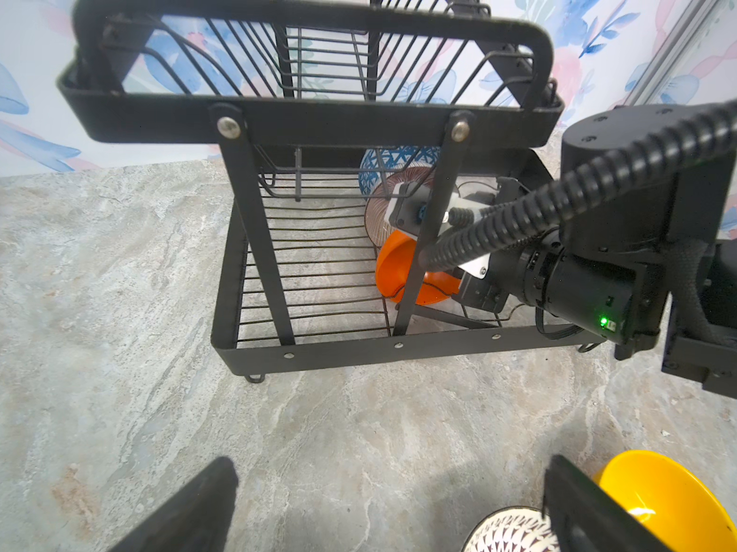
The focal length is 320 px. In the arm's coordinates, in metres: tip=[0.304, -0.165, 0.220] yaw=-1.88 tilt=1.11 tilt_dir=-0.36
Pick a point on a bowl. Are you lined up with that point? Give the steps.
Bowl: pixel (642, 479)
Spot straight below the gripper: (357, 521)
Gap right in the picture ~ 0.238 m
Gap up in the picture ~ 0.025 m
Picture right, in the arm's axes = (cos(yaw), sin(yaw)) = (cos(-1.88), sin(-1.88)) = (-0.304, -0.953)
Picture up, in the arm's axes = (-sin(yaw), cos(yaw)) = (0.953, -0.304)
Move = gap right * picture right + gap up * picture up = 0.238 * (-0.304, -0.953) + 0.025 * (0.953, -0.304) = (-0.049, -0.234) m
Target = tip + move = (0.304, -0.165) + (-0.049, -0.234) = (0.255, -0.399) m
Length of the move = sqrt((-0.049)**2 + (-0.234)**2) = 0.239 m
Lined up (within 0.02 m)? 0.239 >= 0.02, so no
